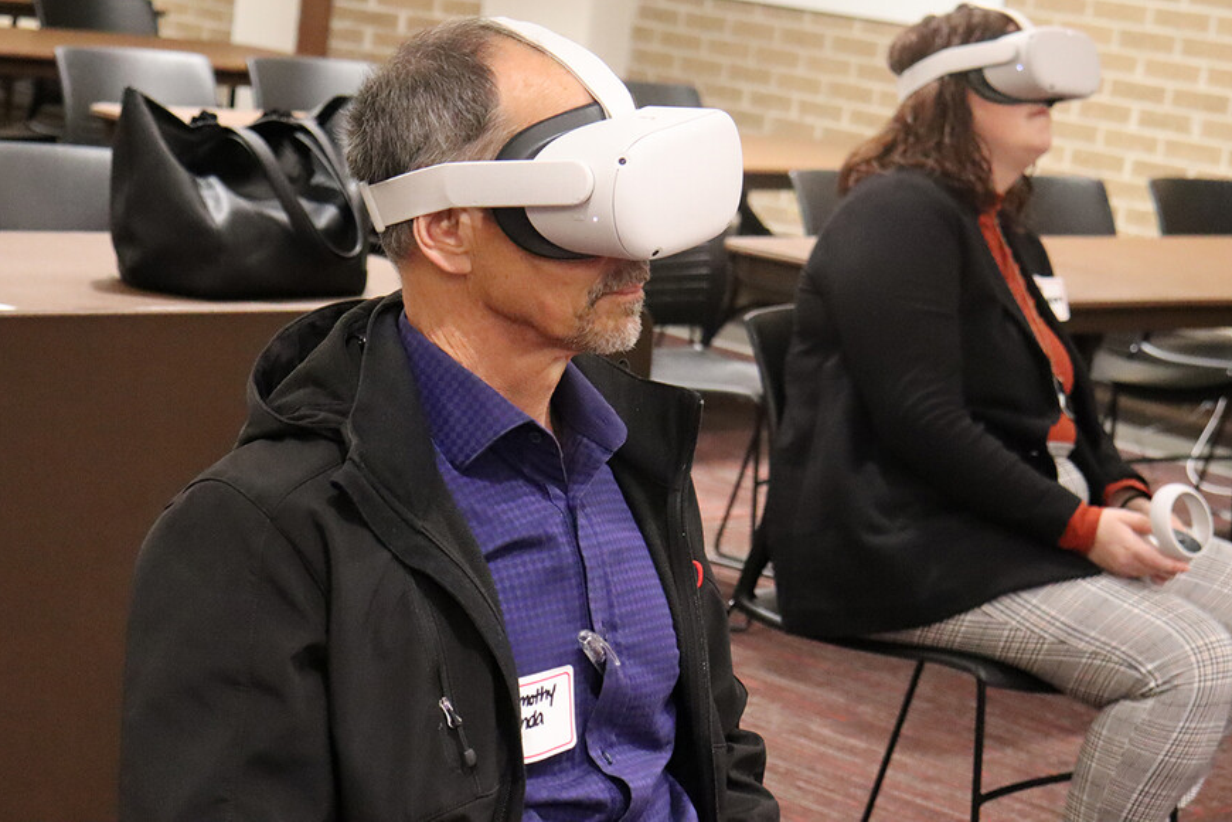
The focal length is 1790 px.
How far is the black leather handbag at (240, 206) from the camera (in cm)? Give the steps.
Endpoints: (110, 216), (367, 216)
True span ≈ 34.1 cm
Apparent span = 367 − 110 = 257 px
Distance = focal length × true span / apparent span = 1790 × 34.1 / 257 = 237.5 cm
